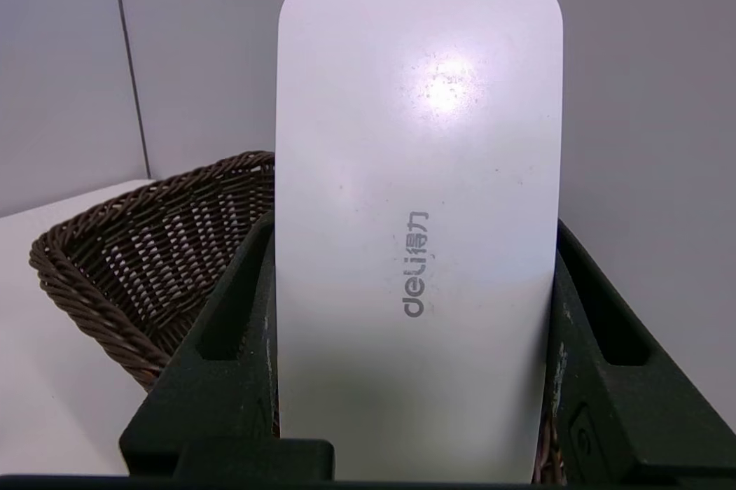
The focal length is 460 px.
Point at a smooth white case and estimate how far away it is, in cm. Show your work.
Location: (421, 65)
Endpoints: (276, 230), (554, 234)
Size in pixels = sqrt((554 - 276)^2 + (234 - 230)^2) = 278 px
Physical size: about 6.4 cm
Depth = focal length * physical size / size in pixels = 460 * 6.4 / 278 = 10.6 cm
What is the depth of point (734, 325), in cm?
23.2
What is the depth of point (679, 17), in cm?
22.1
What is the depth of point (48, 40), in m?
0.448
